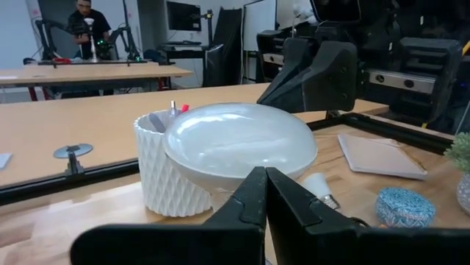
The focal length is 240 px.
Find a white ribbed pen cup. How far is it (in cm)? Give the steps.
Location: (177, 199)
Endpoints: (137, 118), (185, 216)
Apparent size = √((185 - 137)² + (216 - 118)²) = 109 px
True size ≈ 14.3 cm
Depth = focal length · true size / apparent size = 240 · 14.3 / 109 = 31.5 cm
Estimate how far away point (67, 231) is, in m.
0.289
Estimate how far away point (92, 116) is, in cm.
75.5
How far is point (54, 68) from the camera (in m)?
2.287
